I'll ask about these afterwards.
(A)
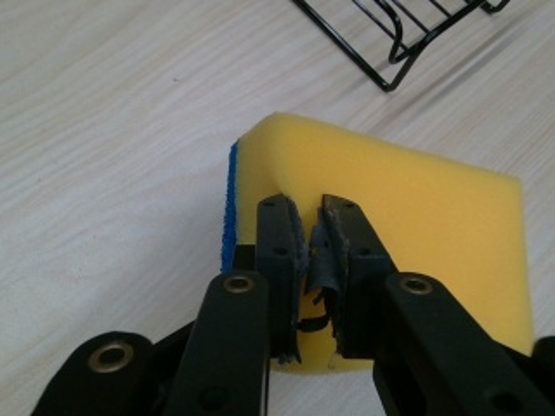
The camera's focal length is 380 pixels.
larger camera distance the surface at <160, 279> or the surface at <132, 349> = The surface at <160, 279>.
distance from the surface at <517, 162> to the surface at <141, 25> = 9.0 inches.
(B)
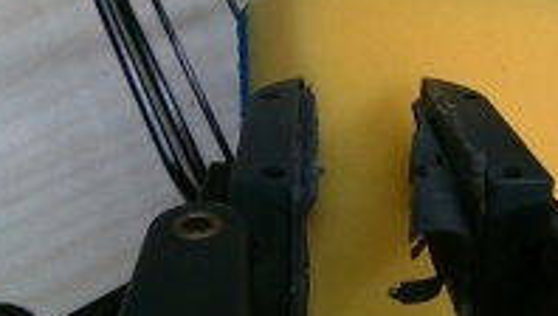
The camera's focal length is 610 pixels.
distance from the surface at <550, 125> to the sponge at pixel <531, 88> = 0.3 inches.
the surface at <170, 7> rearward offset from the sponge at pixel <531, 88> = 2.4 inches.
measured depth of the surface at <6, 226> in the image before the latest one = 6.7 inches.
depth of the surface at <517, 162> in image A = 8.5 inches.
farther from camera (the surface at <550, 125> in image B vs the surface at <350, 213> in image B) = The surface at <550, 125> in image B.
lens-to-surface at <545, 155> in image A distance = 8.6 inches.
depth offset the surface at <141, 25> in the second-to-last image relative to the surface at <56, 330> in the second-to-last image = 2.1 inches.
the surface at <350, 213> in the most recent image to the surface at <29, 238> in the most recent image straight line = 3.6 inches.
